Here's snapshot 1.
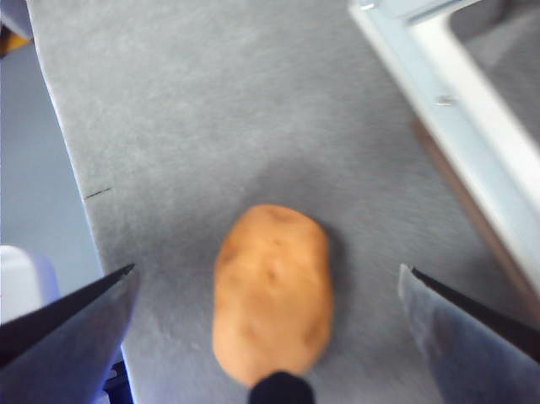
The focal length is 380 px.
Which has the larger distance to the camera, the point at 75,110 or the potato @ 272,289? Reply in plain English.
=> The point at 75,110 is farther.
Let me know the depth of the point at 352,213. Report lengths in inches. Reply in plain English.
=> Looks like 9.5in.
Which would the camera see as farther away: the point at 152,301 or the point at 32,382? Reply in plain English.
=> The point at 152,301, by depth.
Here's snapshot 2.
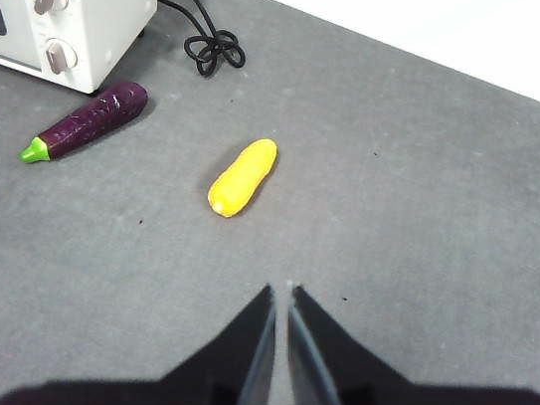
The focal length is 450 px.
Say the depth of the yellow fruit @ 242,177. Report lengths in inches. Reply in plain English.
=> 20.6in or so.
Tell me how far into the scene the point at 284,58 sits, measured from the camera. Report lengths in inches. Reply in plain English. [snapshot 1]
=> Depth: 10.9in.
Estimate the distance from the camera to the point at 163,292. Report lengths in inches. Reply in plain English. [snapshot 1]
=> The depth is 9.5in.
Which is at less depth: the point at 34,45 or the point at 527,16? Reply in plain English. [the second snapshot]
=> The point at 34,45.
